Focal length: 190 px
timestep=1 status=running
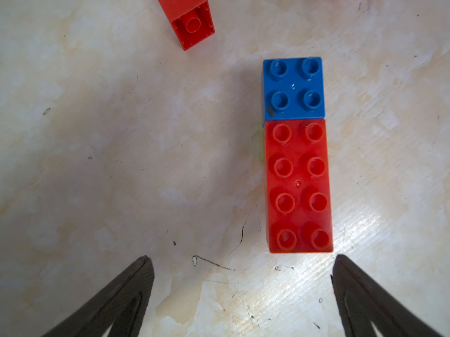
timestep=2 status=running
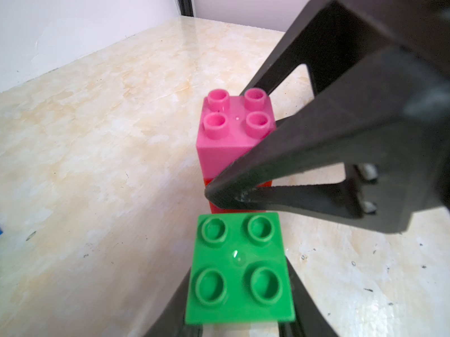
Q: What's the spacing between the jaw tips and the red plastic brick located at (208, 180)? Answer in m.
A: 0.045
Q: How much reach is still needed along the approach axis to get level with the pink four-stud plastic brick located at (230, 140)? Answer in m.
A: 0.007
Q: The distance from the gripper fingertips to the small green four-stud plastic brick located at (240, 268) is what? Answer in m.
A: 0.038
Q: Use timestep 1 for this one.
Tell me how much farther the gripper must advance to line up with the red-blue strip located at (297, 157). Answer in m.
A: 0.027
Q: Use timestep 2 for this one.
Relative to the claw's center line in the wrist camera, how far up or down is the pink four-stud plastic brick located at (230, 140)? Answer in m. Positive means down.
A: -0.062
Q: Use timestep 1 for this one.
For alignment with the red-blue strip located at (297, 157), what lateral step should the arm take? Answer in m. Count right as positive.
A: 0.030
